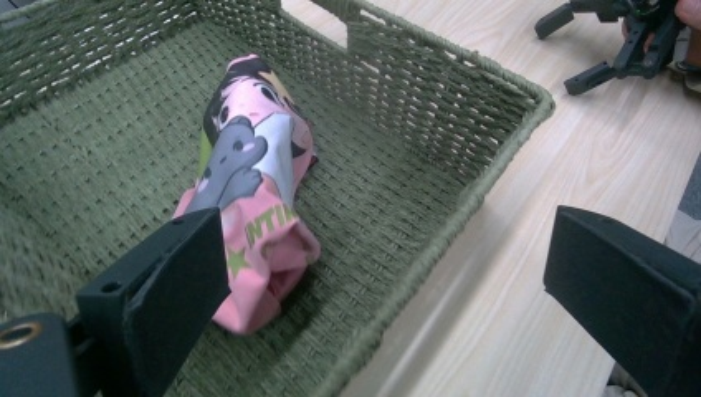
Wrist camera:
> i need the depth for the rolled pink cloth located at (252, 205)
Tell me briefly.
18.4 cm.
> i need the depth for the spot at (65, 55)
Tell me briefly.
33.4 cm.
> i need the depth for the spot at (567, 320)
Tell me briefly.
26.2 cm.
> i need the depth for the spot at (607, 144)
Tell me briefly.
35.3 cm.
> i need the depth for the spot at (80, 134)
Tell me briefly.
31.9 cm.
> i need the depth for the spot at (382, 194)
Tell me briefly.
30.2 cm.
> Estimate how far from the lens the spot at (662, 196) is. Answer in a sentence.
The depth is 32.5 cm.
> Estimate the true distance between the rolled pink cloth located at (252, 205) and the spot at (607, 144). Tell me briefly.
Around 35.4 cm.
